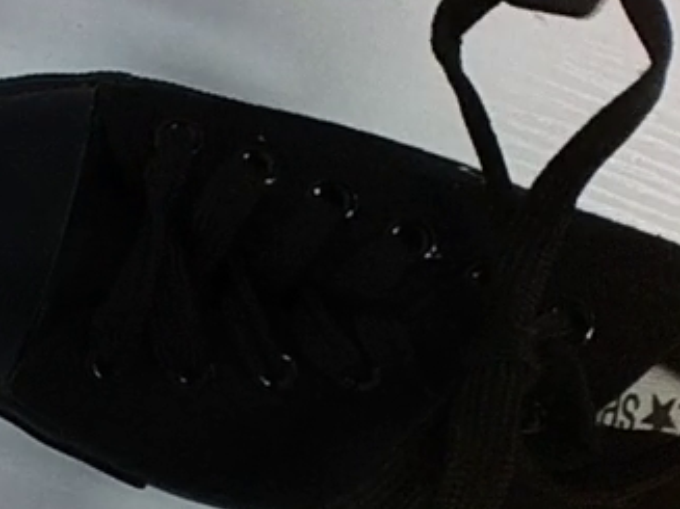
Q: Which of these is closer to the viewer: the spot at pixel 34,5 or the spot at pixel 564,271?
A: the spot at pixel 564,271
Q: For this image, determine the depth of the spot at pixel 337,32. Say it as you would aloud.
A: nineteen centimetres
Q: What's the distance to the spot at pixel 333,233 from the camera position? Say it as you would aloud.
A: thirteen centimetres
